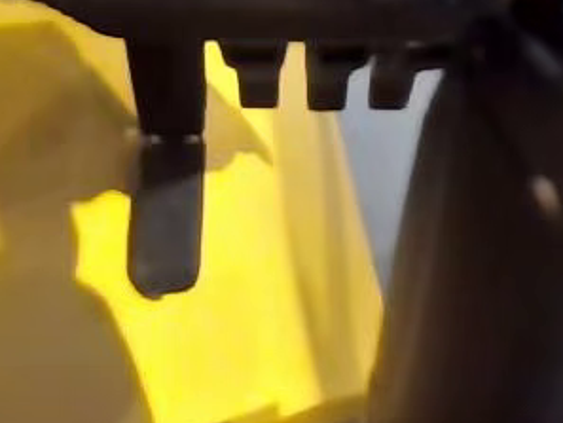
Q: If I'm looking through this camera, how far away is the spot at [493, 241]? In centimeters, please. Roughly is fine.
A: 5cm
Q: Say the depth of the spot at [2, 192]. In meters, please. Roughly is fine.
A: 0.12m
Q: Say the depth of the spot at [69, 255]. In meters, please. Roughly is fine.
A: 0.13m
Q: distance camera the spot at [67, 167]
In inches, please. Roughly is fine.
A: 5in
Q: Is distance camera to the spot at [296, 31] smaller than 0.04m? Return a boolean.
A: false
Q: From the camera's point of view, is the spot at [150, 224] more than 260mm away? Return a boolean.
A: false
